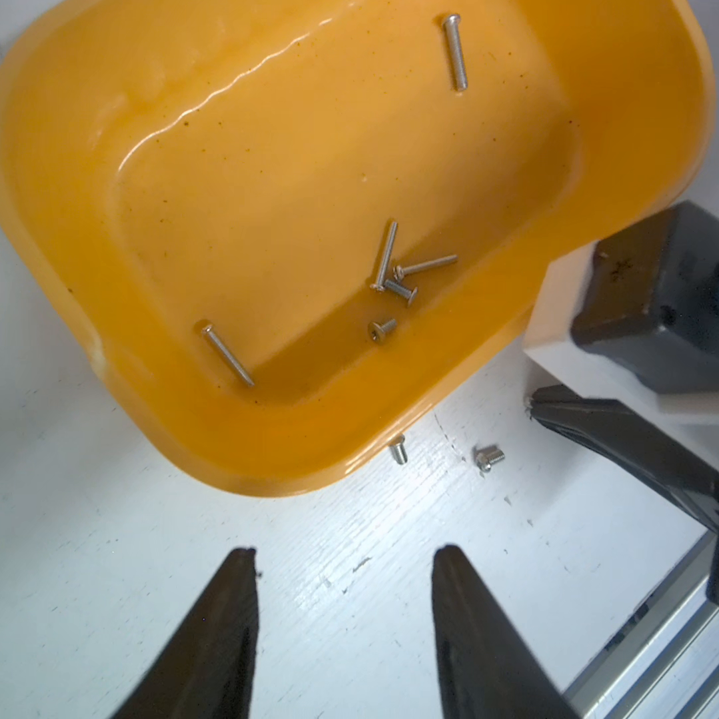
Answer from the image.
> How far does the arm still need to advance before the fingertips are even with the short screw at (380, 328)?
The short screw at (380, 328): 12.0 cm.
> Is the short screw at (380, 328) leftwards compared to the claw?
No
